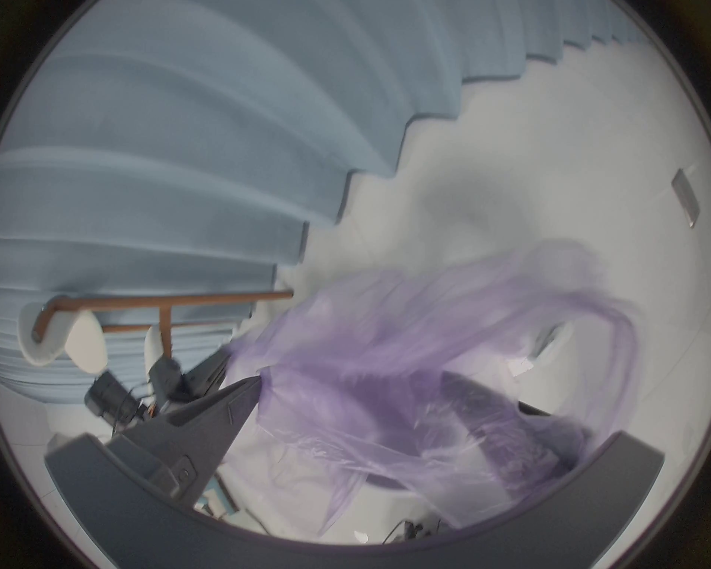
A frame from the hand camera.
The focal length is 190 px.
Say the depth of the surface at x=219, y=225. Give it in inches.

14.3 inches.

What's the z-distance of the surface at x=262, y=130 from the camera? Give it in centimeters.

26.3 centimeters.

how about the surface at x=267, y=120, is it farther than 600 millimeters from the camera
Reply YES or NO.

NO.

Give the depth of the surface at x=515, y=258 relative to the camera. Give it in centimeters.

29.0 centimeters.

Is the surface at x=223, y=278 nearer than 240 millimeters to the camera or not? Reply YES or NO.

NO.

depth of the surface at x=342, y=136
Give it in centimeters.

29.8 centimeters.

